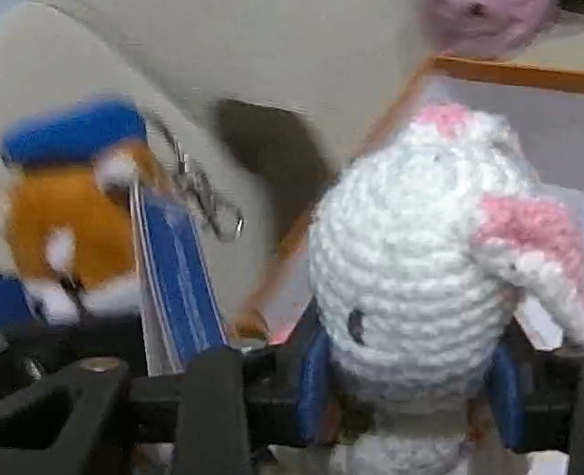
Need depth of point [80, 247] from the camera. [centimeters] 19.2 cm from the camera.
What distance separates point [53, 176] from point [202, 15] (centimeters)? I get 33.8 cm.
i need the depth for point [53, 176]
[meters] 0.193 m from the camera.
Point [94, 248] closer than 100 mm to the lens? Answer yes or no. no
